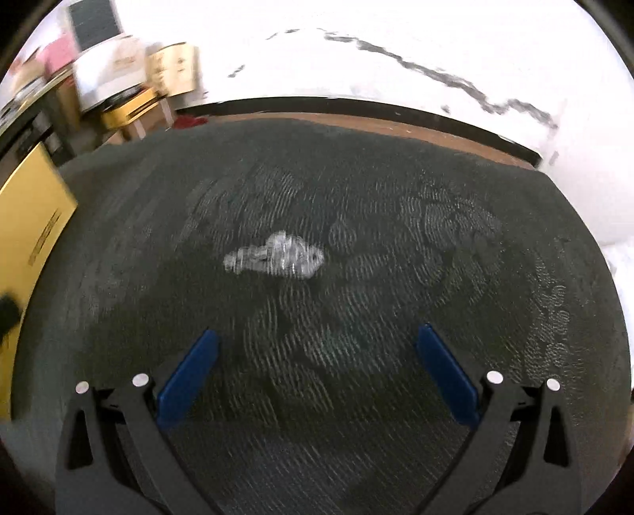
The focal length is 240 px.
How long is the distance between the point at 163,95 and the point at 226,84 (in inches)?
15.58

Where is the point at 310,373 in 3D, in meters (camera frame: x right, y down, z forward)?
(-0.003, 0.052, 0.104)

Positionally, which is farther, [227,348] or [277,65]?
[277,65]

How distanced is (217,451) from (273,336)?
0.219 feet

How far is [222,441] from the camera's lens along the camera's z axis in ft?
0.273

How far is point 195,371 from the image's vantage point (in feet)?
0.274

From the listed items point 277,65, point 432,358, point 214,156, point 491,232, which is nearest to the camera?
point 432,358

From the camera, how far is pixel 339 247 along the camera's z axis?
0.143 meters

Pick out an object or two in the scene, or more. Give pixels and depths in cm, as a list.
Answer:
- dark mat [396,238]: 14.6 cm

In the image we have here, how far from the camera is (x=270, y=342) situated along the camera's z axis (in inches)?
4.42

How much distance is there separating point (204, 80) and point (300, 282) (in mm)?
1642

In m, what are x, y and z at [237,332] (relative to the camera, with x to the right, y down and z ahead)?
(-0.040, 0.037, 0.115)

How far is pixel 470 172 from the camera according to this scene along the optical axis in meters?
0.194

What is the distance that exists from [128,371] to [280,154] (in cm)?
20.4

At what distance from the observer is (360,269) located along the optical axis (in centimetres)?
13.4

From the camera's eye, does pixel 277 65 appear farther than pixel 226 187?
Yes

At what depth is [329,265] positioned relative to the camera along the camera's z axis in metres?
0.136

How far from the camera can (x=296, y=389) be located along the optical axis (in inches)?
3.91
